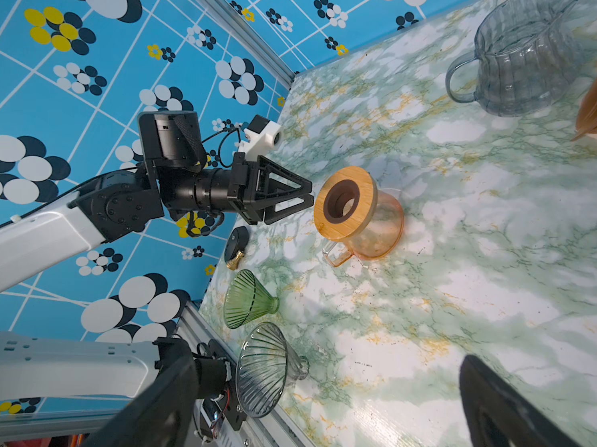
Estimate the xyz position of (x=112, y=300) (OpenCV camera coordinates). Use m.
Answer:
(-0.450, 0.176, 0.716)

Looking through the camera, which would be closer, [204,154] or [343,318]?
[204,154]

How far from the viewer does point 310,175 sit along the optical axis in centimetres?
59.9

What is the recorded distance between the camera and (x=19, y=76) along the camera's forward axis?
1.878 ft

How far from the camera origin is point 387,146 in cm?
46.0

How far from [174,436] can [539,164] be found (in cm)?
39.0

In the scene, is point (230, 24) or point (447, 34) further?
point (230, 24)

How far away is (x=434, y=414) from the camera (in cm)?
28.0

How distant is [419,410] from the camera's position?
29.2 centimetres

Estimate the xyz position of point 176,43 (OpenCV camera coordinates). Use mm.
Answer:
(-309, -437, 720)

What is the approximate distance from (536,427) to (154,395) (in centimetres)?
9.6

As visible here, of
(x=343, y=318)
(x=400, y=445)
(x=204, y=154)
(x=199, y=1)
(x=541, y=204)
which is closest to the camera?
(x=541, y=204)

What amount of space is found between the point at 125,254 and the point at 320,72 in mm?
674

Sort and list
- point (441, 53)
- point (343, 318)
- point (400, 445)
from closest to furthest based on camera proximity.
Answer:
1. point (400, 445)
2. point (343, 318)
3. point (441, 53)

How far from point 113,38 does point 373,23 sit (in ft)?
1.944

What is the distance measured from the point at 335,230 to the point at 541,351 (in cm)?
23.6

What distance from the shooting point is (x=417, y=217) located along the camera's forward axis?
1.220 ft

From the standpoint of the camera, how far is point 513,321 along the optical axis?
254 millimetres

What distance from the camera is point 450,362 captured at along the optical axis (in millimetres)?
285

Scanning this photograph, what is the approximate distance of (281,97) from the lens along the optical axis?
91.8 cm

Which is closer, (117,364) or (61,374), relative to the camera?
(61,374)

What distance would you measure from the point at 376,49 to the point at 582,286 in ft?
1.868

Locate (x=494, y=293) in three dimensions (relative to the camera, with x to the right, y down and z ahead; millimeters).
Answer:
(215, 72, 274)
